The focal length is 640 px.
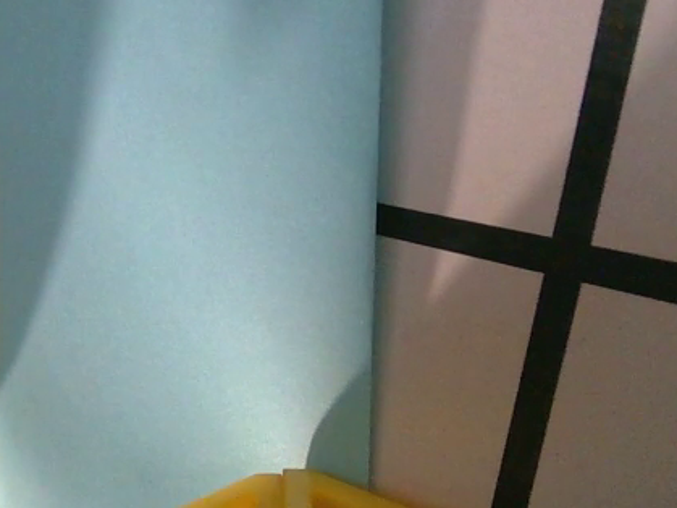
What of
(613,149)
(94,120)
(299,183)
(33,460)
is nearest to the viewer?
(613,149)

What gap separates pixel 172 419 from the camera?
4.22 inches

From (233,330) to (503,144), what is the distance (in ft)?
0.158

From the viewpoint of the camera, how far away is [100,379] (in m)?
0.118

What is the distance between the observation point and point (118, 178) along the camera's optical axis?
0.361 feet

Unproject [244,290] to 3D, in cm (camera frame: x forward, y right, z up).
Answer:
(9.5, -1.4, -0.6)

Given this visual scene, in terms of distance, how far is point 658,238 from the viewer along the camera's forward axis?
66mm

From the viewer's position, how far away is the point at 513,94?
73 mm

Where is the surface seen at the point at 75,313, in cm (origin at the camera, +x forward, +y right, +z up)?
(12.1, -5.2, -1.2)

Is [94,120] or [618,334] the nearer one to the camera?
[618,334]

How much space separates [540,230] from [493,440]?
0.025 m

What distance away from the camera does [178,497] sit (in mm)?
108

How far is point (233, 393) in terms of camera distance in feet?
0.323

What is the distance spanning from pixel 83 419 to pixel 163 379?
28 mm

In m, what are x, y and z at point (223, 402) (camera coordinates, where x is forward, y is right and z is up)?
(0.100, -0.018, -0.024)

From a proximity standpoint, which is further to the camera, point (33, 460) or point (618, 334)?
point (33, 460)

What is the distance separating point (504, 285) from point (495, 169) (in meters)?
0.013

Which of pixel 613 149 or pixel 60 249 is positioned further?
pixel 60 249

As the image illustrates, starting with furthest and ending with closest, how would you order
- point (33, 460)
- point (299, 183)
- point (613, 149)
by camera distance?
point (33, 460) → point (299, 183) → point (613, 149)

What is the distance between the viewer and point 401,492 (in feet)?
0.276

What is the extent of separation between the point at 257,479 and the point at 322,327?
2.2cm

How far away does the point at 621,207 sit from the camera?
0.068 m

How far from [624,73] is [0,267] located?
127 millimetres
